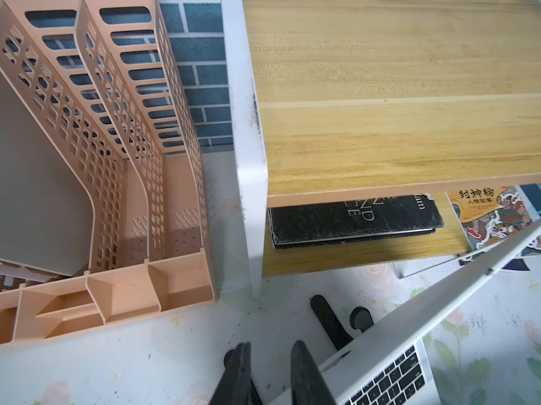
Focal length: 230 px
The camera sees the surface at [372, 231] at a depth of 10.8 inches.
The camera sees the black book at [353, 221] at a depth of 11.0 inches.
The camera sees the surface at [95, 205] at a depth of 14.2 inches.
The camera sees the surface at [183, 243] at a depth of 16.9 inches.
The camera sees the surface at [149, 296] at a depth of 14.1 inches.
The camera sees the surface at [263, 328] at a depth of 15.0 inches.
